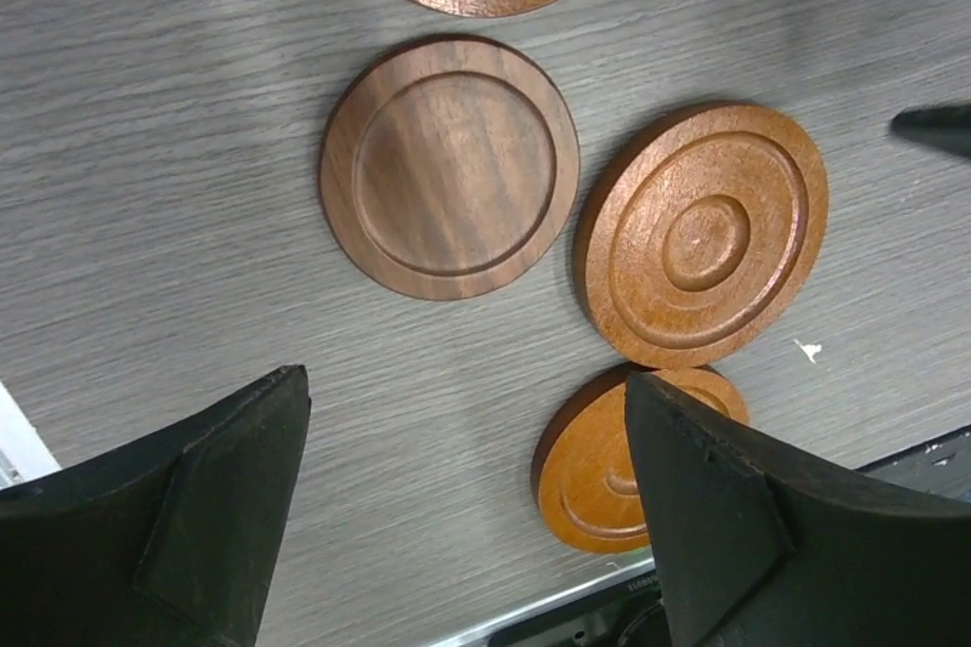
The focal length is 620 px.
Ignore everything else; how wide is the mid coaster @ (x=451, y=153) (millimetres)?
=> It measures about 89 millimetres.
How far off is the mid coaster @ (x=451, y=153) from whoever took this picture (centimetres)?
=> The camera is 20.6 centimetres from the mid coaster @ (x=451, y=153).
